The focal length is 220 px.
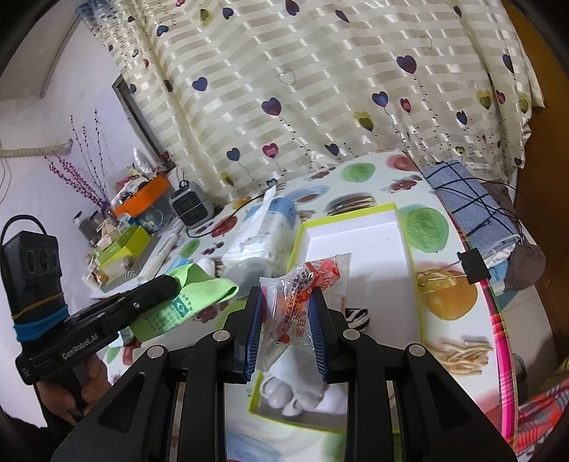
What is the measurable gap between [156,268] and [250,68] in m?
0.65

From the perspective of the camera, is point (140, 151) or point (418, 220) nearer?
point (418, 220)

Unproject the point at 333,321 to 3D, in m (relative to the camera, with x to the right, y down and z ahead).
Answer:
(0.022, 0.036, 0.089)

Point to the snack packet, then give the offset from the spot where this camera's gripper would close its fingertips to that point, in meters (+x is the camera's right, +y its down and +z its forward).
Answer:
[302, 284], offset (0.009, -0.012, -0.014)

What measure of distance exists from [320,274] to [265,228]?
194 millimetres

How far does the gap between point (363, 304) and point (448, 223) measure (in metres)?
0.17

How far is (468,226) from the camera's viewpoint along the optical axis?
0.41 metres

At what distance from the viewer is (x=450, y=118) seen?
0.46m

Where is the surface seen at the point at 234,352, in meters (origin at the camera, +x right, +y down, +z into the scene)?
(-0.018, 0.042, 0.072)

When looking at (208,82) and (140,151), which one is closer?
(208,82)

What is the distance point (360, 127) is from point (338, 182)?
271 mm

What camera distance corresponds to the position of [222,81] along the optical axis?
531mm

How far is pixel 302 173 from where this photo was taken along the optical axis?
0.70 metres

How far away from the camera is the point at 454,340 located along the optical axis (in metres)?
0.14

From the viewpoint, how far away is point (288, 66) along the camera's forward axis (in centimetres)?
47.4

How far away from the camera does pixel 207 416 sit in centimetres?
4.1

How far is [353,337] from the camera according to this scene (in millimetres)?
75

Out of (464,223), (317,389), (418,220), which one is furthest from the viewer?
(464,223)
